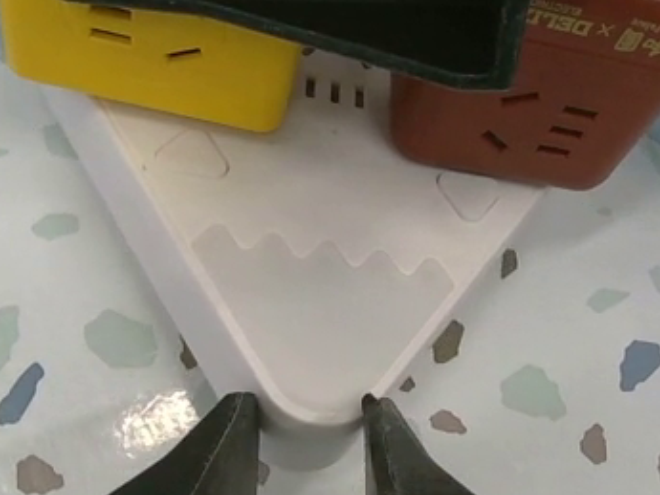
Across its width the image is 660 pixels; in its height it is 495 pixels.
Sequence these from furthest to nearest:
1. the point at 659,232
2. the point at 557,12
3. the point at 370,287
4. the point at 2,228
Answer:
the point at 659,232
the point at 2,228
the point at 370,287
the point at 557,12

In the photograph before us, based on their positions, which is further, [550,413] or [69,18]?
[550,413]

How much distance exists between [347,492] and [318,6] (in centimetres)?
11.9

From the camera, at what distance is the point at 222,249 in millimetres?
154

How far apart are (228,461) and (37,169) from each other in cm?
12.2

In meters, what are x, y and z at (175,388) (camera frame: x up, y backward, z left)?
(-0.036, -0.186, 0.039)

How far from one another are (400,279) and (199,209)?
45 millimetres

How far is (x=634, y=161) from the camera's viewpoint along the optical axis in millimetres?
245

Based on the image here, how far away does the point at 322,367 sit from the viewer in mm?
146

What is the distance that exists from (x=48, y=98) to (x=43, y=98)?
0.03 metres

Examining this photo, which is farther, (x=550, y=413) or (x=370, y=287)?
(x=550, y=413)

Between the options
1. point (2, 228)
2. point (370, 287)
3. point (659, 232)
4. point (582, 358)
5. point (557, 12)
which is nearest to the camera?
point (557, 12)

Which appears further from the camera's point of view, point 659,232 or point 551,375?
point 659,232

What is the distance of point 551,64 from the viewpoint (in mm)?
147

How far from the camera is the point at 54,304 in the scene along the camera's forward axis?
7.39 inches

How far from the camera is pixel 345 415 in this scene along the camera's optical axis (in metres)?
0.14

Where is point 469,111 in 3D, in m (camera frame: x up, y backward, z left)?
(0.029, -0.162, -0.030)

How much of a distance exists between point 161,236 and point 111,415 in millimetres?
54

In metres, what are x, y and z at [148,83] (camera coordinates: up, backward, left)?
(0.033, -0.153, 0.036)

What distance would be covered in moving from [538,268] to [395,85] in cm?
8.0

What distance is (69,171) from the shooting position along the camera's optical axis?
201 mm

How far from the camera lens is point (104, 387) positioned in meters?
0.18

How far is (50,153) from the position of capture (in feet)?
0.66
